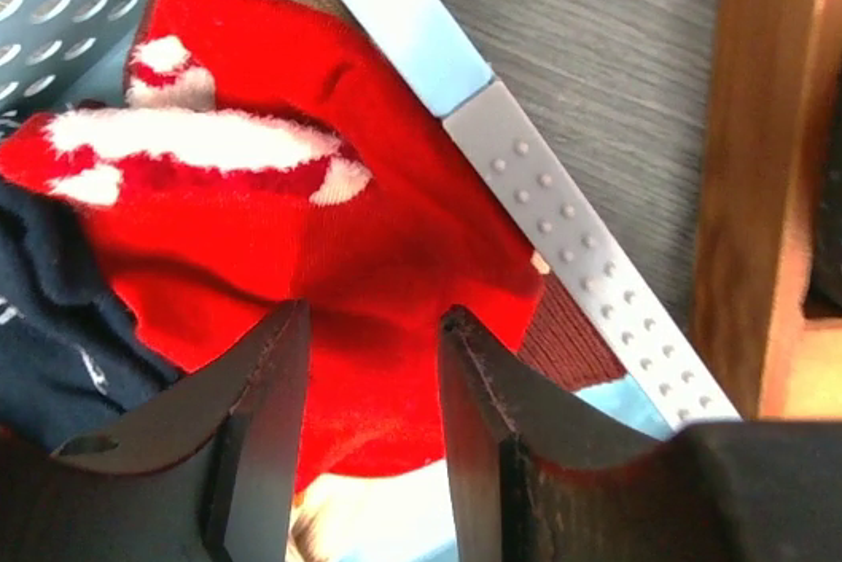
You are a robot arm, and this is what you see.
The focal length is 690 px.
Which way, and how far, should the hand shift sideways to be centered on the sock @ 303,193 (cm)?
Left by 1.2 cm
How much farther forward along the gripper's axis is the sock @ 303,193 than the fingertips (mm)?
~6 mm
